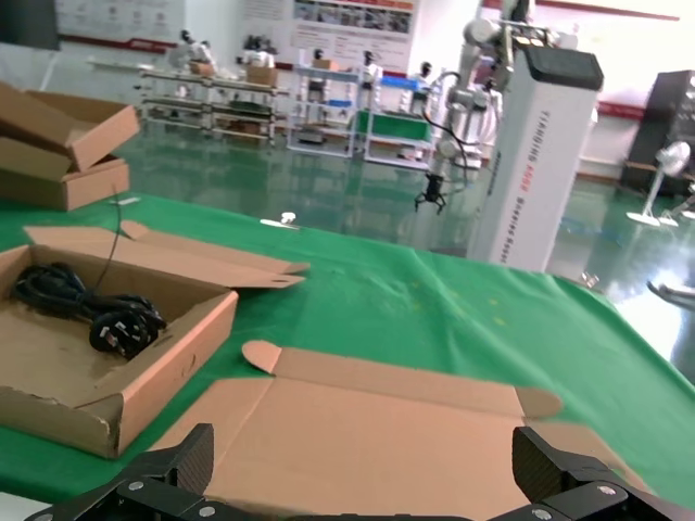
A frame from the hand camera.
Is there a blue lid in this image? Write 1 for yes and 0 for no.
0
